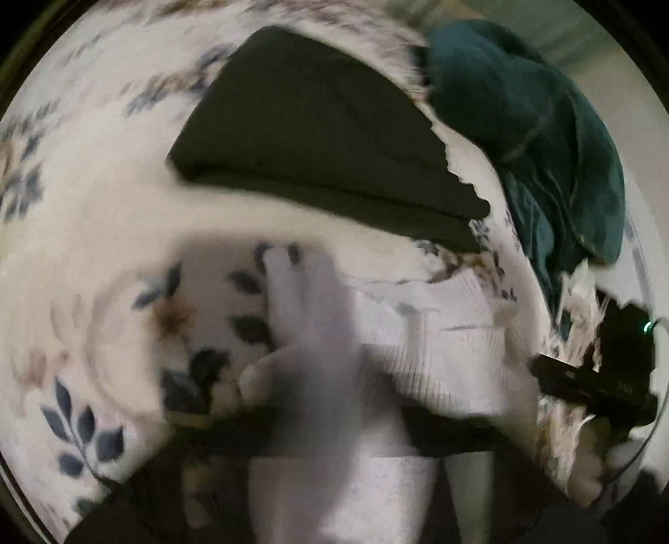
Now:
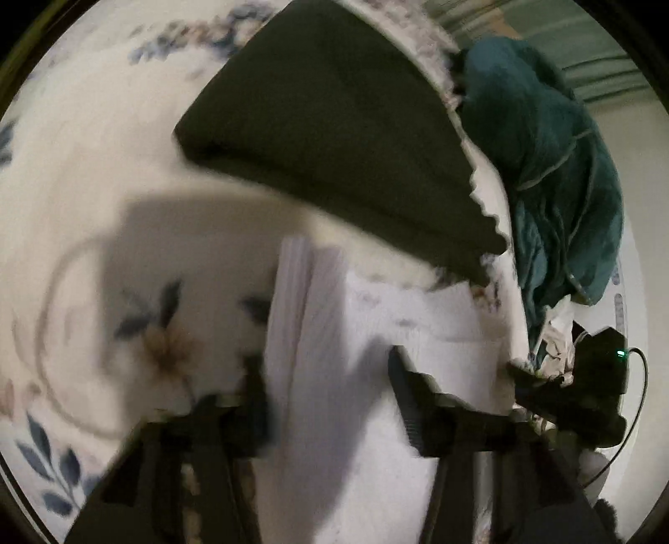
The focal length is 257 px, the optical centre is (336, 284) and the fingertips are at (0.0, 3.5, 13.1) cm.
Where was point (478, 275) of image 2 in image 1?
[467, 244]
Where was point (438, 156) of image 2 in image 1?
[410, 140]
